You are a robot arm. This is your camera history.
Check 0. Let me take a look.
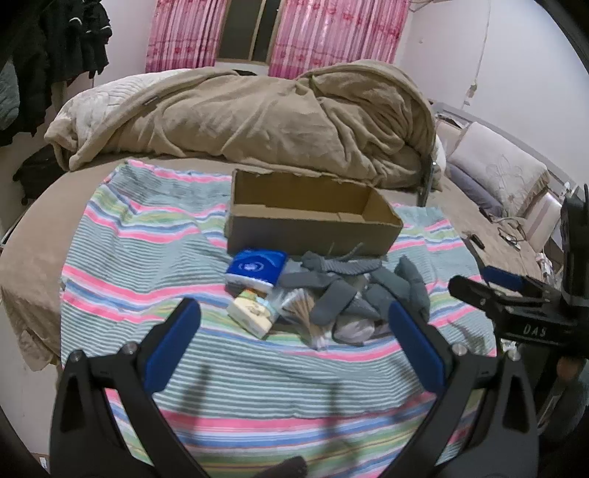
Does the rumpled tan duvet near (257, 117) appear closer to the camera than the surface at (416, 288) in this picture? no
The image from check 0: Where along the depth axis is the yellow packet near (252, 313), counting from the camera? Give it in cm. 20.9 cm
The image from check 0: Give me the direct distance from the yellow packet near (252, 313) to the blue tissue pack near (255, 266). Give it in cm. 5.3 cm
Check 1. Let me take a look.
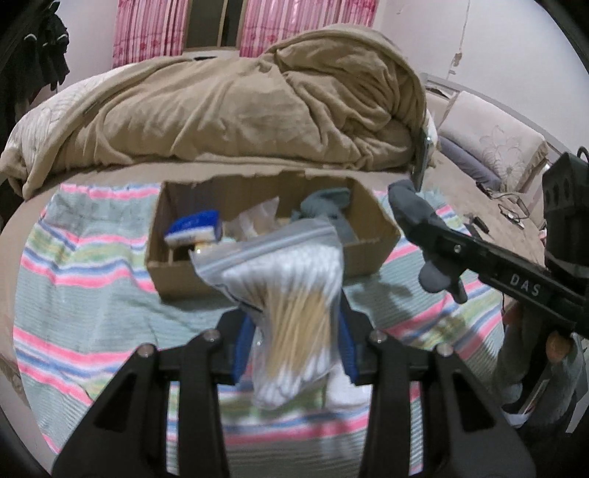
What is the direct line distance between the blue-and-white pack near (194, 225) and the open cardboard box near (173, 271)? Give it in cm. 6.0 cm
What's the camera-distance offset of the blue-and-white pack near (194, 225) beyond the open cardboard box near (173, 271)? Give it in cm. 4.5 cm
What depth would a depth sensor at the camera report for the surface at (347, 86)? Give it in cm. 45.2 cm
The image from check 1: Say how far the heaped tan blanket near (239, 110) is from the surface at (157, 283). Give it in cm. 39.4 cm
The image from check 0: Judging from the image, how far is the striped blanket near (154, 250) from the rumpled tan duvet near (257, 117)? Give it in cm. 41.4 cm
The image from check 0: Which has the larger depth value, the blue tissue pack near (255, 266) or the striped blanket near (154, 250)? the striped blanket
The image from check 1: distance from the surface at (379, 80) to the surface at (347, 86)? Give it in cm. 8.6 cm
